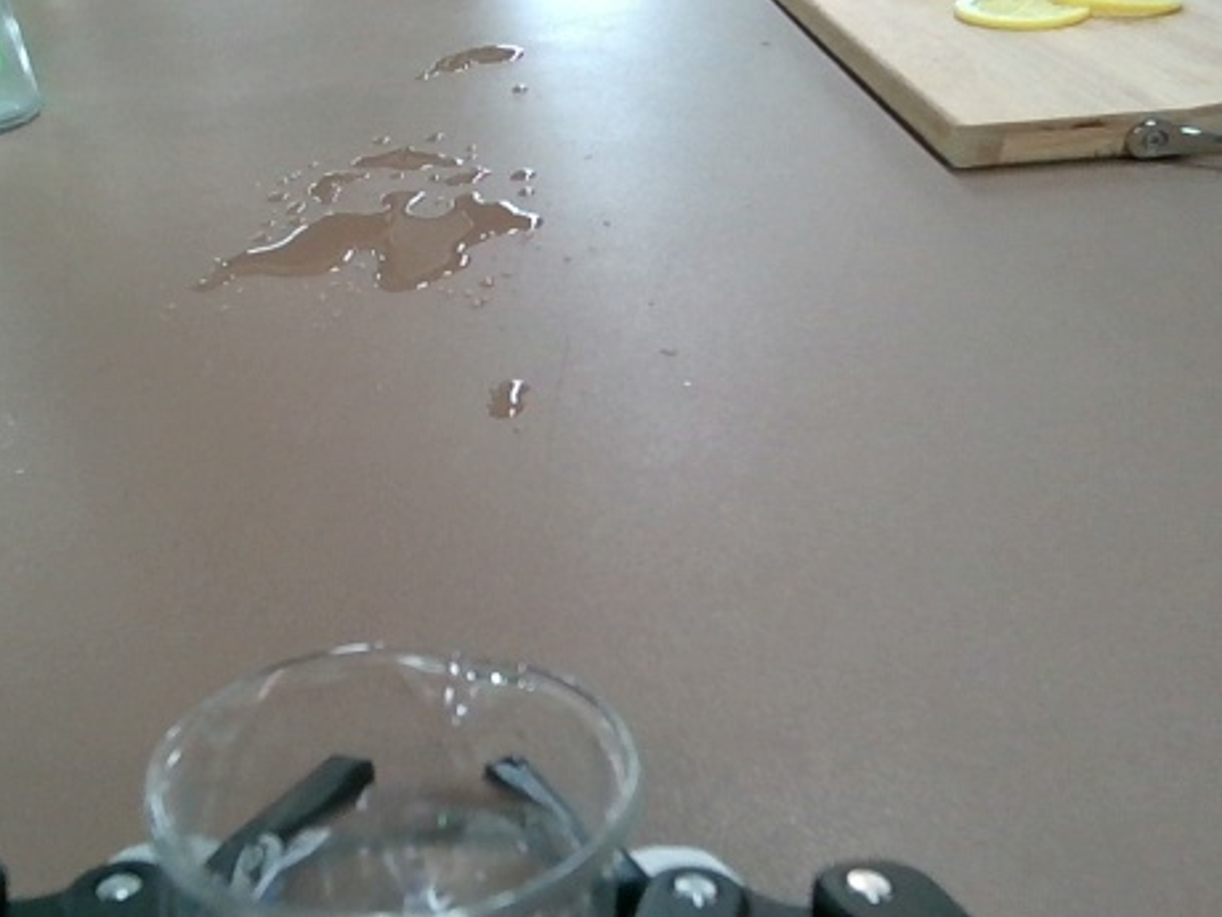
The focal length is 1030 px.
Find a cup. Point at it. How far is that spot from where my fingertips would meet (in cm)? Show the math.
Where the fingertips would meet: pixel (438, 798), depth ≈ 16.4 cm
Cup: pixel (389, 830), depth ≈ 14.9 cm
Forward = object depth - fingertip depth = 14.9 - 16.4 = -1.5 cm
Right of the fingertips ≈ -0.6 cm
Down from the fingertips ≈ -0.1 cm
Straight-line distance = √(forward² + right² + down²) = √((-1.5)² + (-0.6)² + (-0.1)²) = 1.6 cm
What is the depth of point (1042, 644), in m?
0.187
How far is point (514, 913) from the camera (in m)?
0.114
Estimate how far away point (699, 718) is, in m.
0.179
